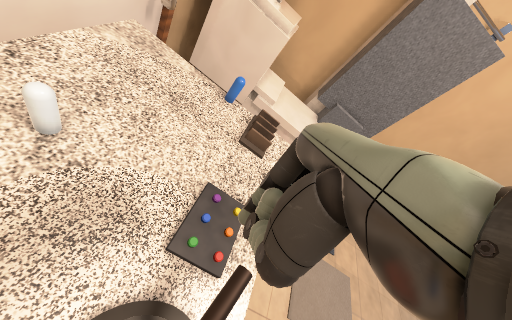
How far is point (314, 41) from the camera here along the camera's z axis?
4.912ft

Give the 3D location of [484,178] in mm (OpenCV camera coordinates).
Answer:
(69, 6, 59)

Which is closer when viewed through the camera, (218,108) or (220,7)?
(218,108)

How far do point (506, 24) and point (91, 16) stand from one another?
6.598ft

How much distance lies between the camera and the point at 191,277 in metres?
0.30

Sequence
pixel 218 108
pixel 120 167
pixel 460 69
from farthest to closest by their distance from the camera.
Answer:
pixel 460 69
pixel 218 108
pixel 120 167

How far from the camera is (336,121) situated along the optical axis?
5.083 ft

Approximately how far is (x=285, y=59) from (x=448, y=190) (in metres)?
1.81

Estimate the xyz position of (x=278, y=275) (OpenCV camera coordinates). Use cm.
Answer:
(1.2, 6.2, 10.4)

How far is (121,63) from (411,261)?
0.57 m

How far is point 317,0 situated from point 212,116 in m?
1.40

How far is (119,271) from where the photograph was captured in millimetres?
259

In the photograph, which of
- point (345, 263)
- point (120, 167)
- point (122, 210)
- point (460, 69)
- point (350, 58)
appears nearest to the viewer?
point (122, 210)

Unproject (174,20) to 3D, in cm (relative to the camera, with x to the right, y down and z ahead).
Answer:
(-45.2, -77.3, 107.3)

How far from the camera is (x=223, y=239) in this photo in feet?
1.14

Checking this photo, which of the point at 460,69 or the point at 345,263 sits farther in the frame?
the point at 345,263

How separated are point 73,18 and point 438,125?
2.32 metres

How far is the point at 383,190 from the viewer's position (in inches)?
2.62

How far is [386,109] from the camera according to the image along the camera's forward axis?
1.43 meters

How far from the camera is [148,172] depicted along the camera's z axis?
1.134 feet

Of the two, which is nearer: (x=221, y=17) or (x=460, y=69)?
(x=221, y=17)

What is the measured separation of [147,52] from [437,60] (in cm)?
156.8

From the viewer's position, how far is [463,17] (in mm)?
1028
